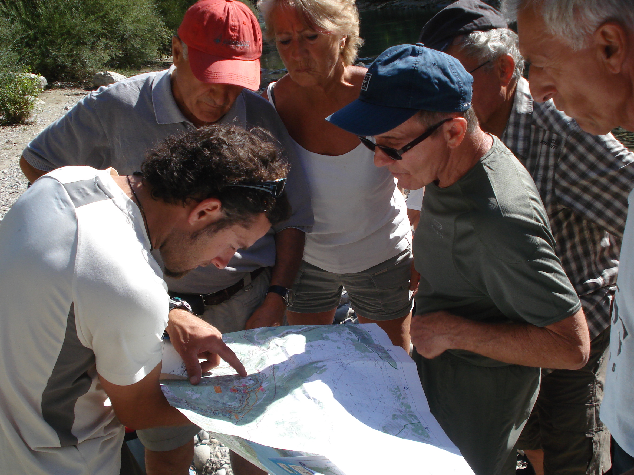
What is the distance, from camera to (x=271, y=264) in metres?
2.26

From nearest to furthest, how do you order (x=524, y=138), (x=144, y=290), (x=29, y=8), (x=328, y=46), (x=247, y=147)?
(x=144, y=290) → (x=247, y=147) → (x=524, y=138) → (x=328, y=46) → (x=29, y=8)

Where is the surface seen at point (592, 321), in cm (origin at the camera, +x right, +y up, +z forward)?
(101, -31, 189)

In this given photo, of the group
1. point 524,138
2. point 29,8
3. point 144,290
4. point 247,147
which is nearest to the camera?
point 144,290

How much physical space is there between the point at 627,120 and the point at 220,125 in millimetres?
1190

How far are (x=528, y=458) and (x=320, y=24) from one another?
7.42ft

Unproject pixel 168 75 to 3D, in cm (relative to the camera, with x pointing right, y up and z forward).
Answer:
(-64, 71, 223)

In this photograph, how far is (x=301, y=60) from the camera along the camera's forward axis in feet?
7.66

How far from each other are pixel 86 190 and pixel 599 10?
1.34 m

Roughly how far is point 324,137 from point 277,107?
30 centimetres

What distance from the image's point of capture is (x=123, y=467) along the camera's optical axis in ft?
5.29

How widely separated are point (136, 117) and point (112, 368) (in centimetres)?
120

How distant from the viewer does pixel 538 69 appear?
145 centimetres

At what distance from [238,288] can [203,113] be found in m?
0.76

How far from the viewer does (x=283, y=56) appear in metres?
2.42

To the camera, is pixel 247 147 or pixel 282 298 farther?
pixel 282 298

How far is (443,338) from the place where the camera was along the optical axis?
158cm

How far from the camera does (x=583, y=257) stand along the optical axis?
1.89m

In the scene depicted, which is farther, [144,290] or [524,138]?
[524,138]

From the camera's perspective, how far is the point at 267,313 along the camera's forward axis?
2.18 m

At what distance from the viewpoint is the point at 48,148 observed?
2.19m

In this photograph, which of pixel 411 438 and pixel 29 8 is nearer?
pixel 411 438

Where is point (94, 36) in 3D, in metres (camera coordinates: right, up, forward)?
(-8.23, 7.46, 19.01)
